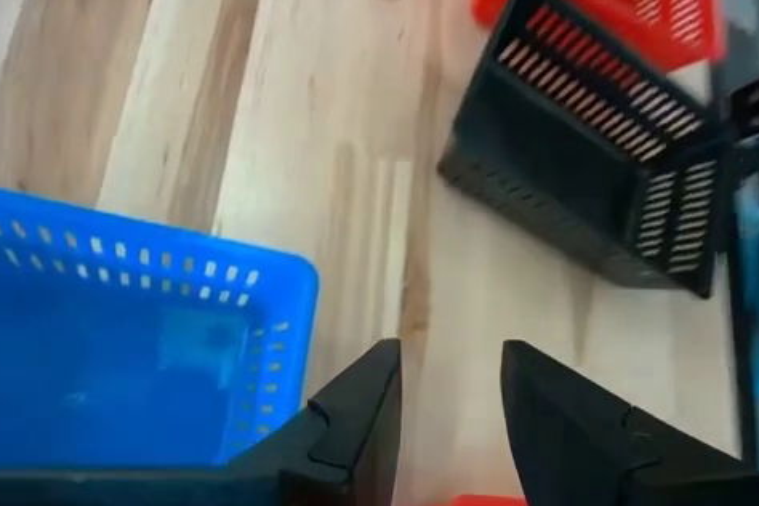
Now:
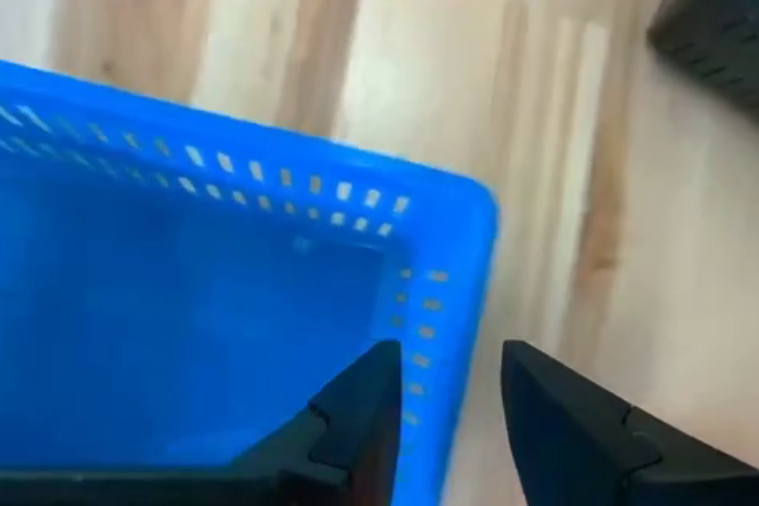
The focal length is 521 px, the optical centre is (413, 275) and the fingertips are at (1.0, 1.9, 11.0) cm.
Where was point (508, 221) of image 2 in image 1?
[348, 296]
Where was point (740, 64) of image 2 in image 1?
[489, 189]
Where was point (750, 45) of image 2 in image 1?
[492, 179]
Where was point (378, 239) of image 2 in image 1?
[237, 307]
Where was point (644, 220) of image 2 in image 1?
[444, 294]
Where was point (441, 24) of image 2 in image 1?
[292, 159]
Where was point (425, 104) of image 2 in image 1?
[281, 214]
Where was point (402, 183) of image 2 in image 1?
[254, 261]
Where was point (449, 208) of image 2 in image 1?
[286, 279]
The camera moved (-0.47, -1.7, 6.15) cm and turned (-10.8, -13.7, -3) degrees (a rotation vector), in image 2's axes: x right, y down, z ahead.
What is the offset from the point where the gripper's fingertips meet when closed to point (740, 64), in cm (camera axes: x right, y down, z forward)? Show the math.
Same point in image 1: (489, 189)
Lens distortion: small
Corrected for the turn = (489, 189) rotated by (10.8, 13.7, 3) degrees = (640, 81)
Shift in x = 640 - 740 = -100 px
Pixels from centre = 640 - 413 = 227 px
Depth = (focal length · move right - pixels from centre · move ahead) / shift = (521 · (-0.47) - 227 · 6.15) / (-100) = (-244.87 - 1396.05) / (-100) = -1640.92 / (-100) = 16.4 cm
Right of the camera ≈ 10.5 cm
Down from the camera ≈ -6.7 cm
From the fingertips = (right, down, depth) - fingertips = (10.5, -6.7, 16.4) - (1.0, 1.9, 11.0) = (9.5, -8.6, 5.4) cm
Would closing now pinch that exact spot? no
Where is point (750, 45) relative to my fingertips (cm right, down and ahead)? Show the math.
Same point in image 1: (492, 179)
Lens distortion: small
Corrected for the turn = (492, 179) rotated by (10.8, 13.7, 3) degrees = (645, 69)
Shift in x = 645 - 750 = -105 px
Pixels from centre = 645 - 413 = 232 px
Depth = (focal length · move right - pixels from centre · move ahead) / shift = (521 · (-0.47) - 232 · 6.15) / (-105) = (-244.87 - 1426.8) / (-105) = -1671.67 / (-105) = 15.9 cm
Right of the camera ≈ 10.4 cm
Down from the camera ≈ -7.2 cm
From the fingertips = (right, down, depth) - fingertips = (10.4, -7.2, 15.9) - (1.0, 1.9, 11.0) = (9.4, -9.1, 4.9) cm
Would closing now pinch that exact spot? no
